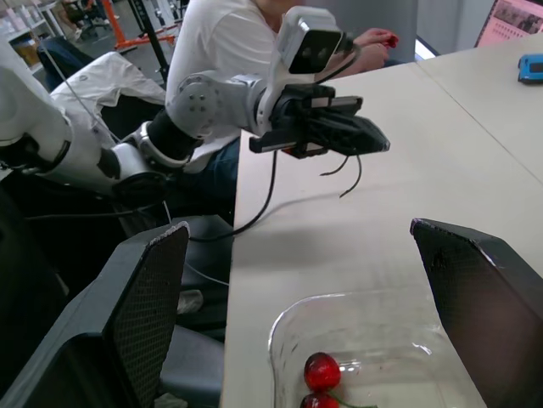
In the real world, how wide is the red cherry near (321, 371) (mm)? 31
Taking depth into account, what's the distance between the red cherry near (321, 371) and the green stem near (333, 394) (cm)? 2.8
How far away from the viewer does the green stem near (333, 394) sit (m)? 0.284
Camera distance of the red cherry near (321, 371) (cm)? 27.6
